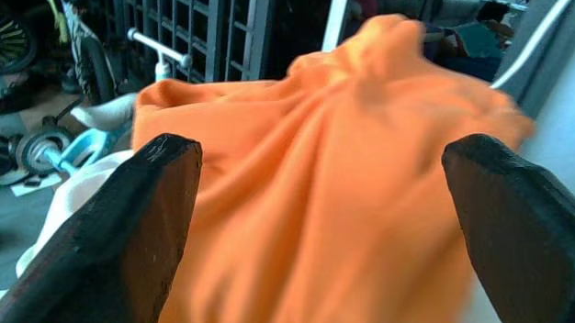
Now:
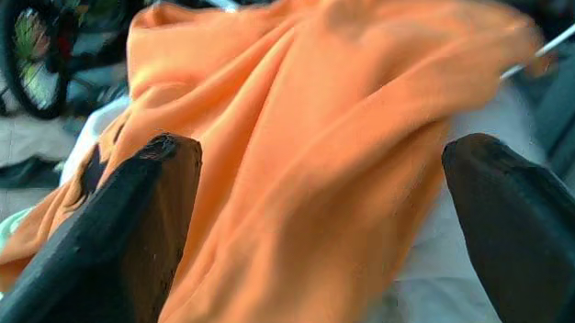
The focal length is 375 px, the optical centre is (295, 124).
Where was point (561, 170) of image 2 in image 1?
hidden
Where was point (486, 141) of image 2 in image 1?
on the gripper
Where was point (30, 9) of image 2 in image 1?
out of view
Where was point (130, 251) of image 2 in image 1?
on the gripper
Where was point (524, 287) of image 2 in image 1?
on the gripper
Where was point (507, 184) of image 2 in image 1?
on the gripper
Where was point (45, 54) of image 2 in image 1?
out of view
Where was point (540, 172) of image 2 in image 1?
on the gripper
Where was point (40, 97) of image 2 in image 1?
out of view
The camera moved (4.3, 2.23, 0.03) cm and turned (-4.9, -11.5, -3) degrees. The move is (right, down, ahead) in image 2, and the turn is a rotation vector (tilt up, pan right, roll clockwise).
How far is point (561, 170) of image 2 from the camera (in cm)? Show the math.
Match in image 1: hidden, so can't triangulate
Depth ≈ 64.9 cm
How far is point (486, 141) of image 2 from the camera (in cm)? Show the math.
Match in image 1: it moves with the camera, so can't triangulate
Depth ≈ 9.2 cm
